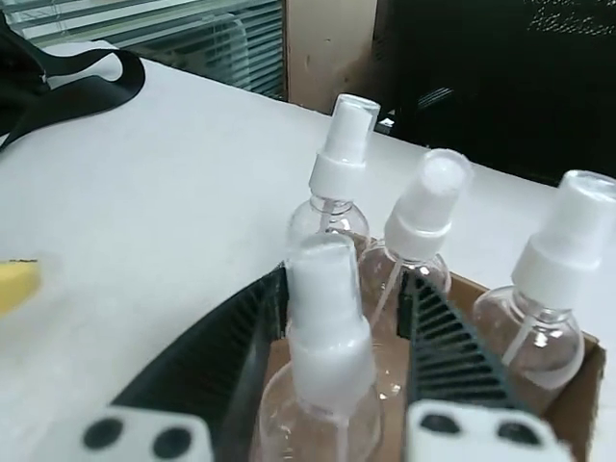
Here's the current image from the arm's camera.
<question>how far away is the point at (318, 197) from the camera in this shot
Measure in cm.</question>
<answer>19.0 cm.</answer>
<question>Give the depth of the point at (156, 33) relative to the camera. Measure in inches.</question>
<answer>34.6 in.</answer>
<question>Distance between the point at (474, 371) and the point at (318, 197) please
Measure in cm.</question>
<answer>11.2 cm.</answer>
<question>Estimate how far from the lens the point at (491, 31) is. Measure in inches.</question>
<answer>18.3 in.</answer>
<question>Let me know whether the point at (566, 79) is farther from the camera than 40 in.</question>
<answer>No.</answer>
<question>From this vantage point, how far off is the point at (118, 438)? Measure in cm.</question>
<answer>7.3 cm.</answer>
